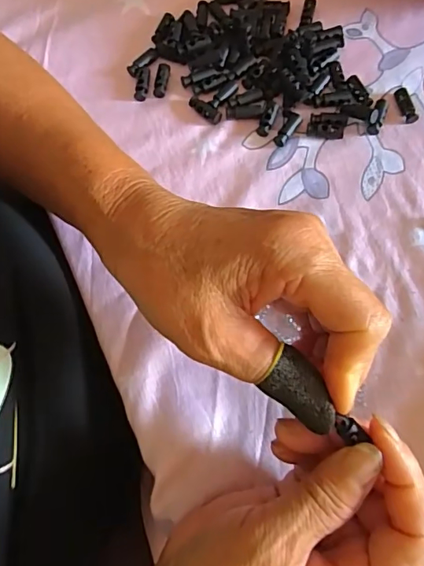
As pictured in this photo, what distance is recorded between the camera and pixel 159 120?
0.34 metres

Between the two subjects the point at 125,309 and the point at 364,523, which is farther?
the point at 125,309

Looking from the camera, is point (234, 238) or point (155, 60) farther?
point (155, 60)

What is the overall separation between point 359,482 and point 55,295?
19.9cm

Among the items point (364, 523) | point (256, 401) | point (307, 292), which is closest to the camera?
point (307, 292)

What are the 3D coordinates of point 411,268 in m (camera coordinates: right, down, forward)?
(0.120, -0.009, 0.292)

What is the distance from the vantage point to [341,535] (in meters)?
0.21

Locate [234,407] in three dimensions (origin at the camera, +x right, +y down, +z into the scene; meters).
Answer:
(0.012, 0.068, 0.276)

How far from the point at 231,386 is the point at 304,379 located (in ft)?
0.29

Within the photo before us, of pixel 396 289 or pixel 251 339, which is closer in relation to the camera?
pixel 251 339

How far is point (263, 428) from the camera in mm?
272

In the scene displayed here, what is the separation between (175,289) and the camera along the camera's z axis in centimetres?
19.6

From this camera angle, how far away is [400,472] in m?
0.20

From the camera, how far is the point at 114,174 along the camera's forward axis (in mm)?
225

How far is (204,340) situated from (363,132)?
20.9 centimetres

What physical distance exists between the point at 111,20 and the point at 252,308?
0.933 feet

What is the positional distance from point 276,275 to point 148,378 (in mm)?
127

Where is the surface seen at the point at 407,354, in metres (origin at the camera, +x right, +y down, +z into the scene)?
(0.109, 0.039, 0.275)

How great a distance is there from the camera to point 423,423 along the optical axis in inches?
10.59

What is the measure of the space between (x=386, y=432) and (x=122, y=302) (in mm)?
167

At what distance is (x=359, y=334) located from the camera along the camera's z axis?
18.4 cm

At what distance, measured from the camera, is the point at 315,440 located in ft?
0.71

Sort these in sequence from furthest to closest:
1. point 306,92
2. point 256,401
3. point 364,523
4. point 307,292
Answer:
point 306,92 > point 256,401 > point 364,523 > point 307,292
